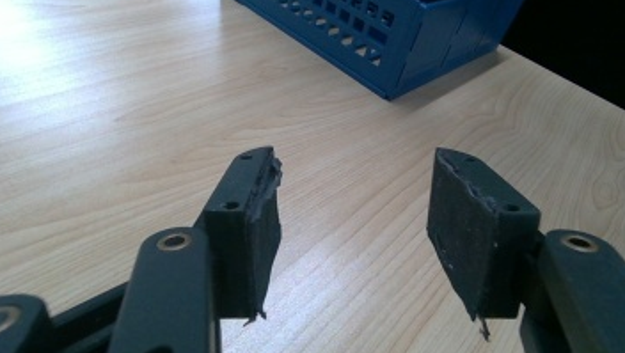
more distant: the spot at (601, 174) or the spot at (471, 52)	the spot at (471, 52)
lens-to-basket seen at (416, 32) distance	0.31 m
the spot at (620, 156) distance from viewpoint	0.36 m
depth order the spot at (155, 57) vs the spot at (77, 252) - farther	the spot at (155, 57)
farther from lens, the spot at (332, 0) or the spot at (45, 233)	the spot at (332, 0)
